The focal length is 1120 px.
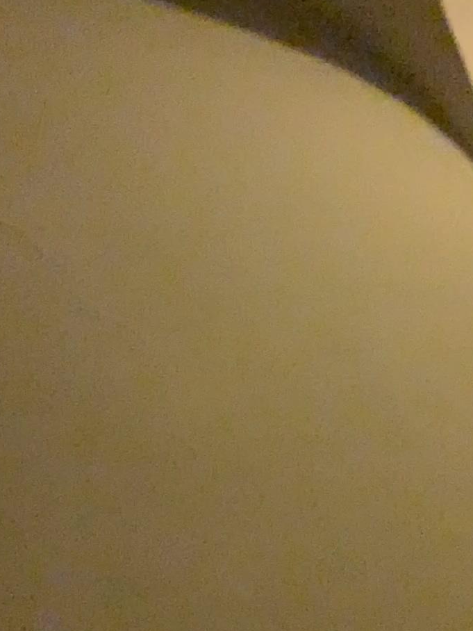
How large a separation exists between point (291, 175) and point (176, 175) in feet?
1.01

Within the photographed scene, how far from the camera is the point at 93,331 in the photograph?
261cm

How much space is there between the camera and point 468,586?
239cm

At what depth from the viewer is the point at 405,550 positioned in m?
2.42

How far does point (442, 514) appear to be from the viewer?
248cm

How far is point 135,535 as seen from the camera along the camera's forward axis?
2342 mm

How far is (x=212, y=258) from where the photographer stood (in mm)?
2789

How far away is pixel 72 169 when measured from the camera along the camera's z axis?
287 cm

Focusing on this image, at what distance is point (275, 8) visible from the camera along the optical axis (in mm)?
3358

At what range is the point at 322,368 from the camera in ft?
8.71

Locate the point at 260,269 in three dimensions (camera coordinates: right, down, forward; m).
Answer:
(0.06, -0.11, 2.79)

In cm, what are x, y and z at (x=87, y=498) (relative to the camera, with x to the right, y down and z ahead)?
(-32, 39, 237)

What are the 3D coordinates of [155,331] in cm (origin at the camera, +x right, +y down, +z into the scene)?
(-19, 4, 264)
